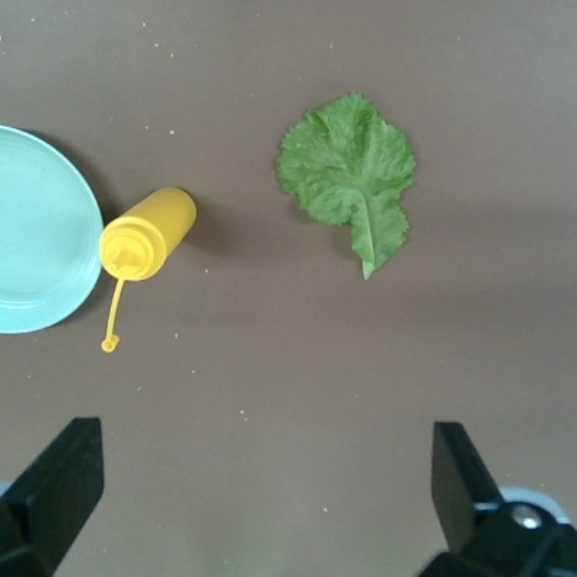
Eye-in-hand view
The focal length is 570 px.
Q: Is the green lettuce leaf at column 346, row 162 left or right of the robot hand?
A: right
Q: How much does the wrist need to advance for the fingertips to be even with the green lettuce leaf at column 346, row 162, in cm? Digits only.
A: 36.5
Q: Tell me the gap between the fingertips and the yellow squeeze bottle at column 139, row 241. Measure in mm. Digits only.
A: 251
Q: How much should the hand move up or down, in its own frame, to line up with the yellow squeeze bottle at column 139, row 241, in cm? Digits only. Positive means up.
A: 2.6
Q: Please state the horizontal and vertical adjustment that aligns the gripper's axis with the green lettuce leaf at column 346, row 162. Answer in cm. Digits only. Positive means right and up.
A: (4.7, 8.0)
